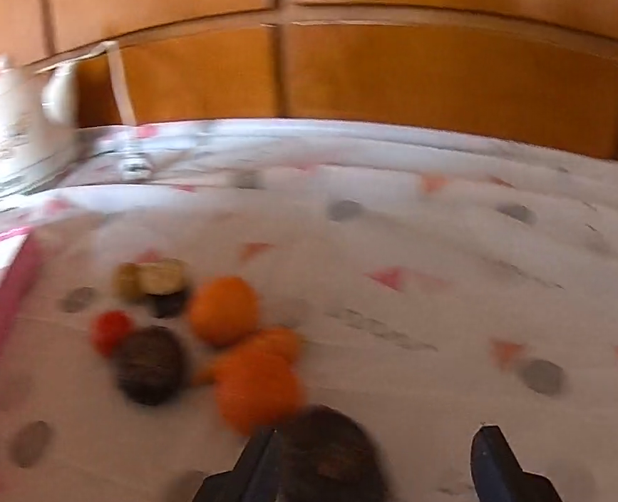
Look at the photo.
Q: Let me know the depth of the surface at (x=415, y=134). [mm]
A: 444
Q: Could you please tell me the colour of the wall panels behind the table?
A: The wall panels are orange-brown.
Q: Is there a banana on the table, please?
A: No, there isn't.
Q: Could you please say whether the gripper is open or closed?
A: It is open.
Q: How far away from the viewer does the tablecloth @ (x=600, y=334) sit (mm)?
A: 221
